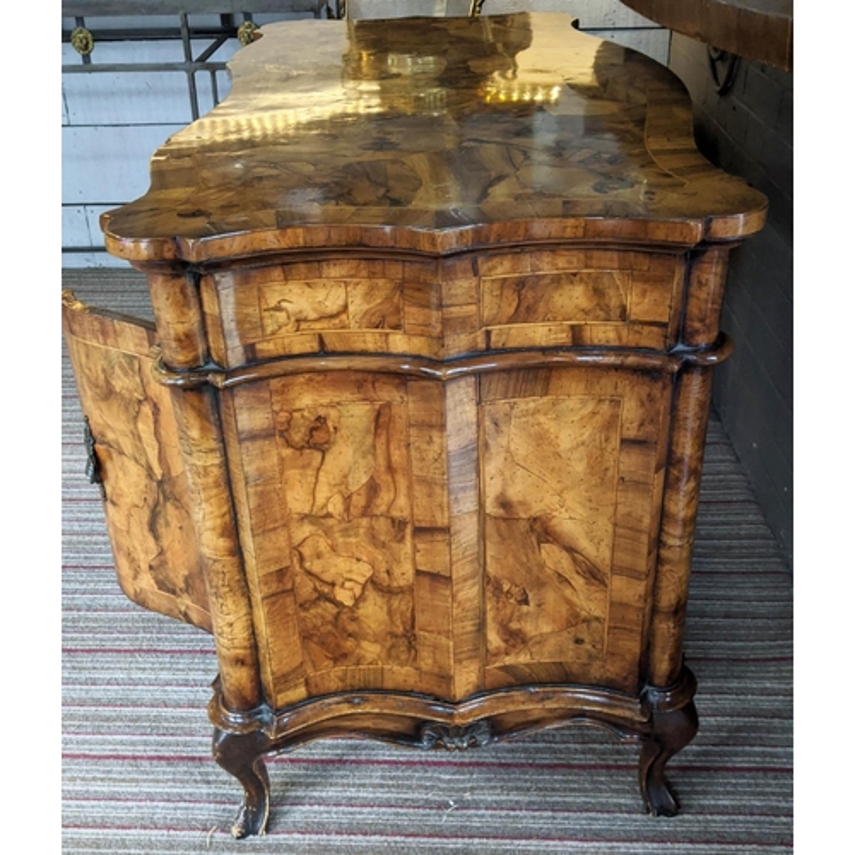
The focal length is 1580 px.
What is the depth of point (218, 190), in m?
1.544
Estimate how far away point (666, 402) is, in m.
1.546
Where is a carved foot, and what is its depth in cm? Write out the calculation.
Position in the image: (660, 754)
Edges: (650, 814), (689, 701)
Size in pixels = √((689 − 650)² + (814 − 701)²) = 120 px
Real size ≈ 13.3 cm
Depth = focal length × real size ÷ size in pixels = 1580 × 13.3 ÷ 120 = 175.1 cm
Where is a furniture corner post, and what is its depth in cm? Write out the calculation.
Position in the image: (207, 484)
Edges: (170, 269), (248, 707)
Size in pixels = √((248 − 170)² + (707 − 269)²) = 445 px
Real size ≈ 44.9 cm
Depth = focal length × real size ÷ size in pixels = 1580 × 44.9 ÷ 445 = 159.4 cm
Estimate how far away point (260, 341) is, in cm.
150.9
